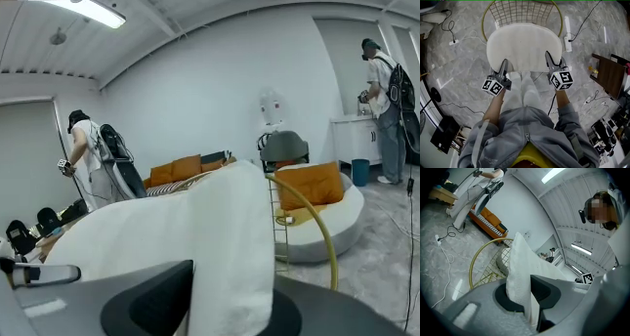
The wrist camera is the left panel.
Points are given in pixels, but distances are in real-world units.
Operator: Distance of point (214, 56) relative to point (300, 235)?
Robot: 8.5 ft
Operator: Would you say point (192, 140) or point (294, 240) is farther from the camera?
Robot: Point (192, 140)
Operator: How far is point (294, 240) to point (237, 106)?
Robot: 6.6 ft
Operator: For point (214, 56) and point (301, 149), which is farther from the camera?
Robot: Point (214, 56)
Operator: whats closer to the camera point (237, 106) or point (300, 235)
Robot: Point (300, 235)
Operator: How far into the scene is point (200, 120), counting from the camera?
Robot: 7.9 ft
